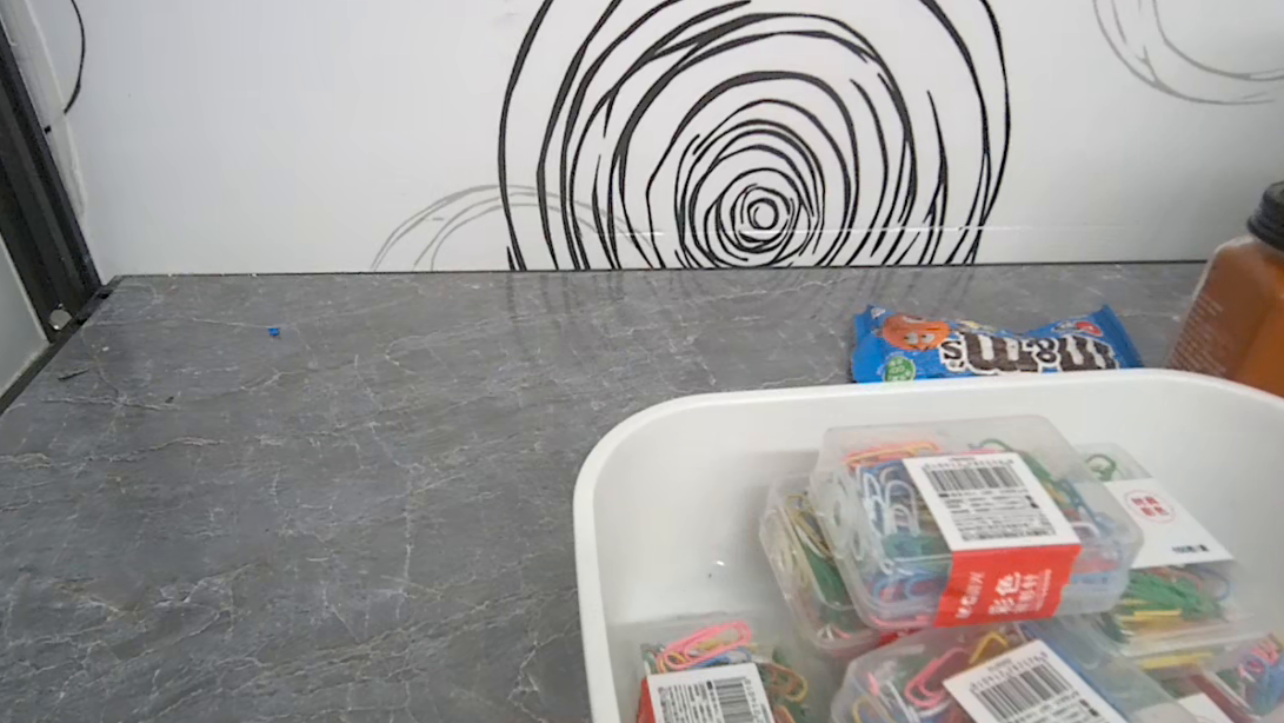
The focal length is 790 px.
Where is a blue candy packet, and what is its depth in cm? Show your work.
Pixel: (907, 347)
Endpoints: (852, 344), (1133, 344)
Span in pixels = 1133 - 852 = 281 px
Real span ≈ 13.1 cm
Depth = focal length * real span / span in pixels = 790 * 13.1 / 281 = 36.8 cm
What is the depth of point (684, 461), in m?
0.258
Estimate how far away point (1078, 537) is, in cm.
19.3
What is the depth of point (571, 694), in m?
0.248
